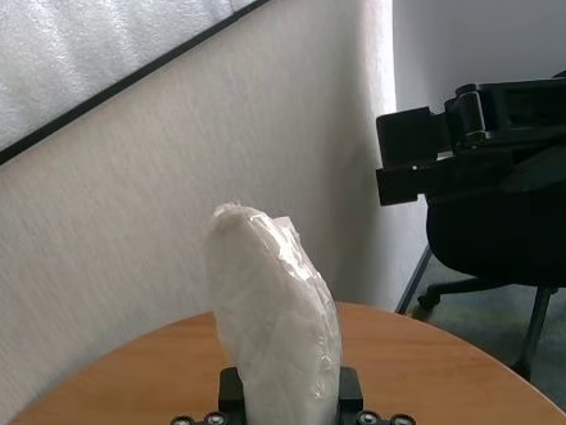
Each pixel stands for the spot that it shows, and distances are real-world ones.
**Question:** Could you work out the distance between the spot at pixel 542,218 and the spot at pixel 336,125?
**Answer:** 46 centimeters.

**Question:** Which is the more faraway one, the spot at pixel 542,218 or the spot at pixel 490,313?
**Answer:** The spot at pixel 490,313.

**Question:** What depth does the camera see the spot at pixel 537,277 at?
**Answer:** 104 centimeters.

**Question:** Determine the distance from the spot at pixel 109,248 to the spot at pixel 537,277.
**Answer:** 85 centimeters.

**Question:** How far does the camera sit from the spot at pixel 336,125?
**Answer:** 115 centimeters.

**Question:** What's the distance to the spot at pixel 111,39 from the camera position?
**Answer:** 59 centimeters.

